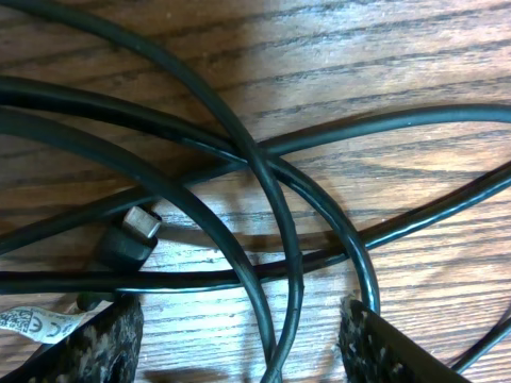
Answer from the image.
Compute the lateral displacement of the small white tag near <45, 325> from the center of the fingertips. left by 0.048 m
